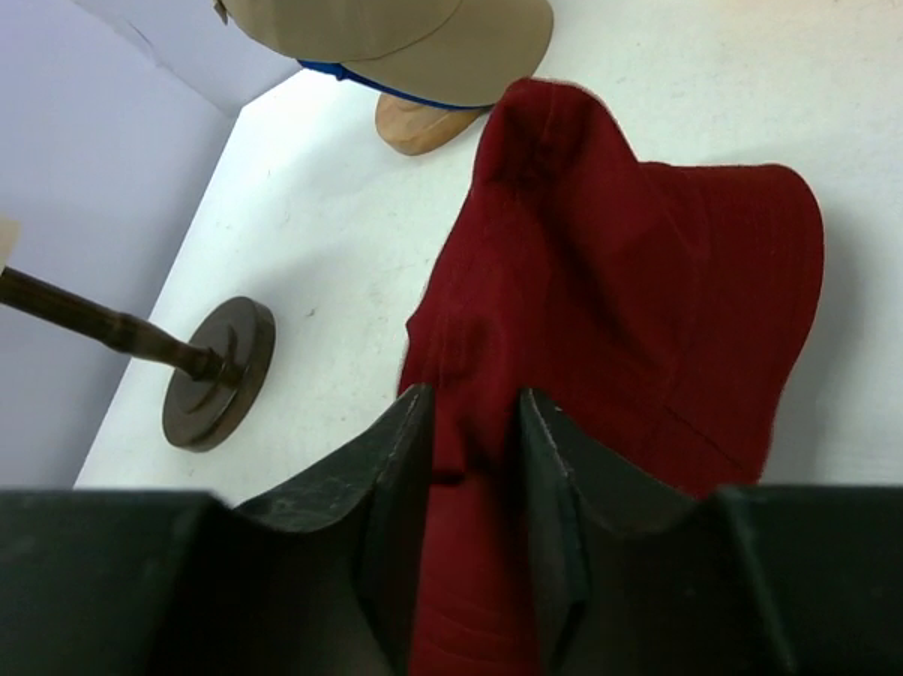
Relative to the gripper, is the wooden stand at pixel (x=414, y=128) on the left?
Yes

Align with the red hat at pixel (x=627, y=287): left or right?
Right

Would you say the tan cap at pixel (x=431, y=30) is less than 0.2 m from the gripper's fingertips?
No

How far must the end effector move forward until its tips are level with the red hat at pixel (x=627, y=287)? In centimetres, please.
Around 4.1 cm

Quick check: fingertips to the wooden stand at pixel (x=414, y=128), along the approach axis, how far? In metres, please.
Around 0.369 m

